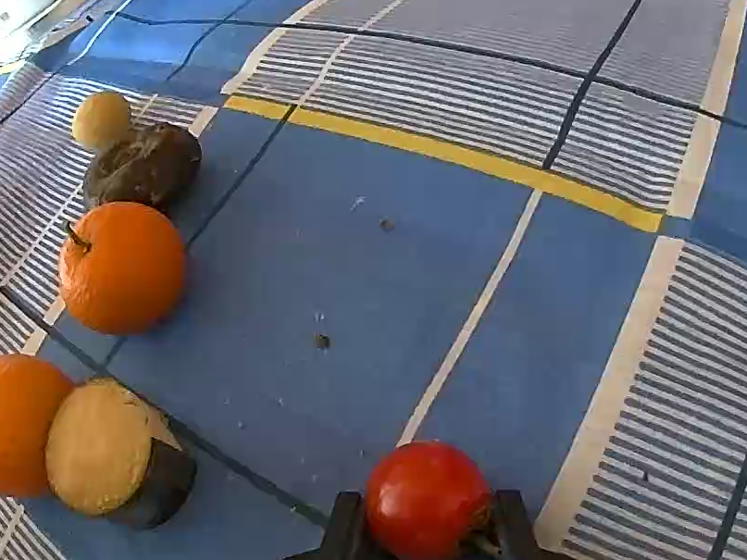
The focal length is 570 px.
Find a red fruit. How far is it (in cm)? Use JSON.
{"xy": [426, 493], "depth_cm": 10.7}
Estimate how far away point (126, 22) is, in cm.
24.3
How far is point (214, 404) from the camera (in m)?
0.144
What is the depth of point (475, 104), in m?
0.172
